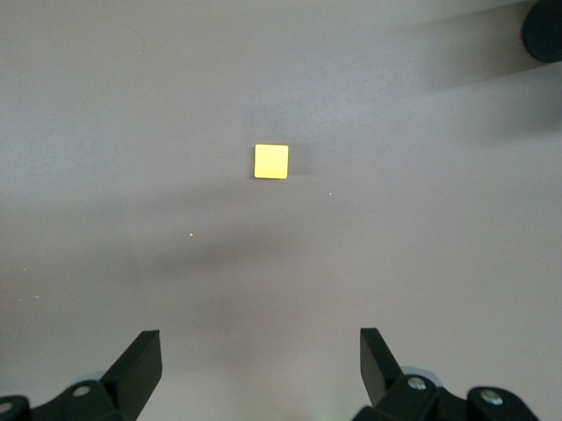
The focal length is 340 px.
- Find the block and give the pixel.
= (271, 160)
